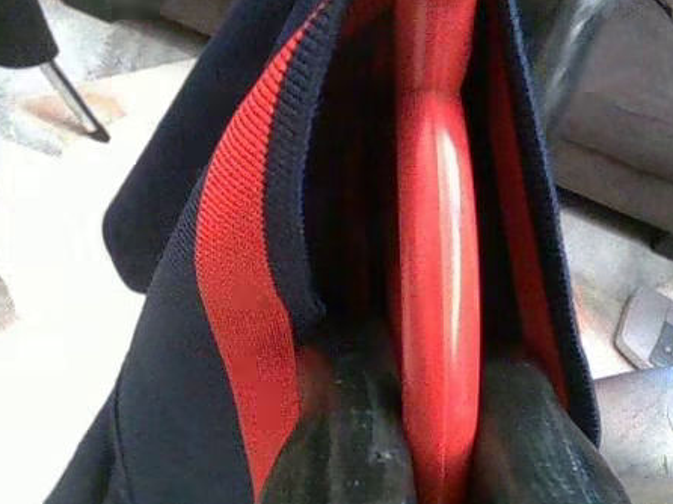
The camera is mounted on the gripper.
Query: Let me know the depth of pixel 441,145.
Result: Depth: 2.7 inches.
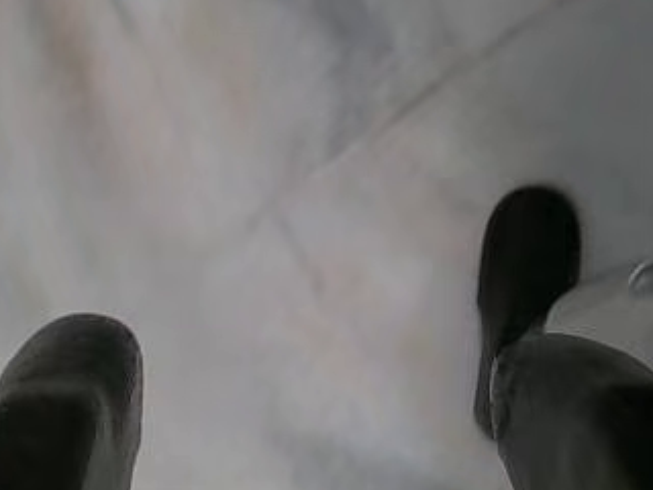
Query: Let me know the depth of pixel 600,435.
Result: Depth: 3.1 inches.
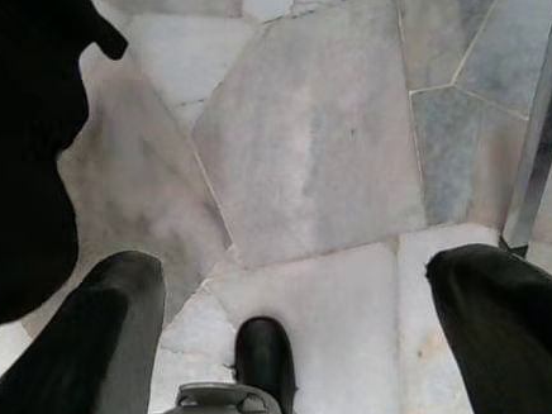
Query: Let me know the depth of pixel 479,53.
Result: Depth: 25.7 inches.
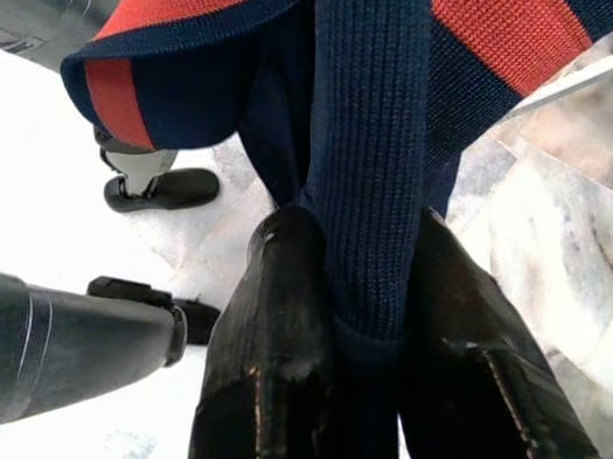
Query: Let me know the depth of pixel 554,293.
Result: Depth: 32.0 inches.
